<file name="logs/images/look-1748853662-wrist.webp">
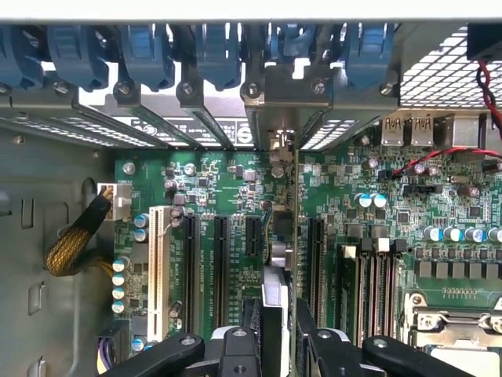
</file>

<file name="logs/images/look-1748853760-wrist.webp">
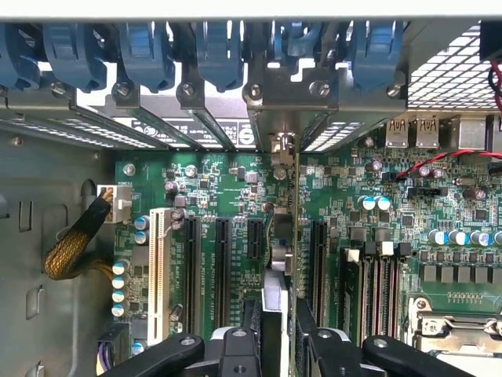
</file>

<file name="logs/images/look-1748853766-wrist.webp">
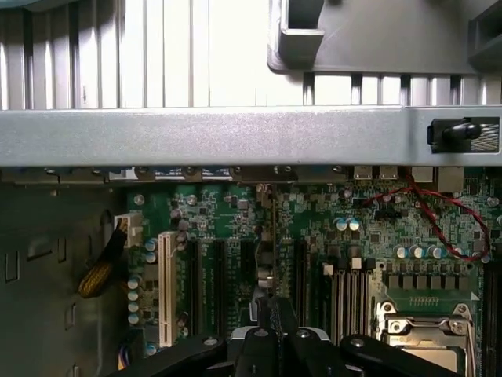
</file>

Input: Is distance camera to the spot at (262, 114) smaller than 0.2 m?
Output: Yes
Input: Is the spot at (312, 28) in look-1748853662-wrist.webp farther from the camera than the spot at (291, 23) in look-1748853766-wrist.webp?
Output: No
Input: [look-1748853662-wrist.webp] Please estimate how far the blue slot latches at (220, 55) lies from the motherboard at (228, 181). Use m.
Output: 0.129
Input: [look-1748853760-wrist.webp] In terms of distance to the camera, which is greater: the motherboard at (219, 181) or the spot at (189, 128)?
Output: motherboard at (219, 181)
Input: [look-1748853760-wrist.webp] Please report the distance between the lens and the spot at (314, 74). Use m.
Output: 0.091
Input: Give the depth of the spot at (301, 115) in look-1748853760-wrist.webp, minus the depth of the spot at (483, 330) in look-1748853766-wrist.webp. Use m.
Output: -0.135
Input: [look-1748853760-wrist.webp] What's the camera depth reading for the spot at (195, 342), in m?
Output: 0.089
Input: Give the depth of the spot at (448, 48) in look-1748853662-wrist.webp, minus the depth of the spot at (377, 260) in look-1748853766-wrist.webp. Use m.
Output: -0.140
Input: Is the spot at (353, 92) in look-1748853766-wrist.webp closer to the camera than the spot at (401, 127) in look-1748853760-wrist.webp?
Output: No
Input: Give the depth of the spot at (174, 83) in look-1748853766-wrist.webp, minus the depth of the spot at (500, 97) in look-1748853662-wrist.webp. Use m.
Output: 0.110
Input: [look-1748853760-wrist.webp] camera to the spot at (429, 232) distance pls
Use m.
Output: 0.198
